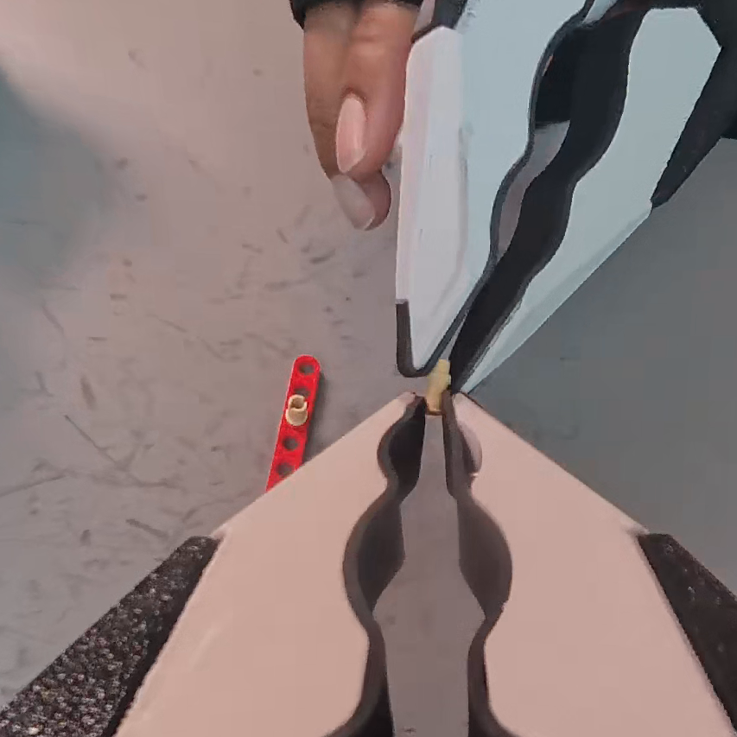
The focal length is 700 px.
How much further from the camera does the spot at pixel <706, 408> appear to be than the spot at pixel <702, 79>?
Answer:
About 6.2 centimeters
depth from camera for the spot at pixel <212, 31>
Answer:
About 27.0 centimeters
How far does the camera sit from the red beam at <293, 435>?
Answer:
About 19.7 centimeters
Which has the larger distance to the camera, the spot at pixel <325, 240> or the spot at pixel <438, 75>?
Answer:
The spot at pixel <325, 240>
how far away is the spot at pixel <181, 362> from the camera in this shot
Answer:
About 20.6 centimeters
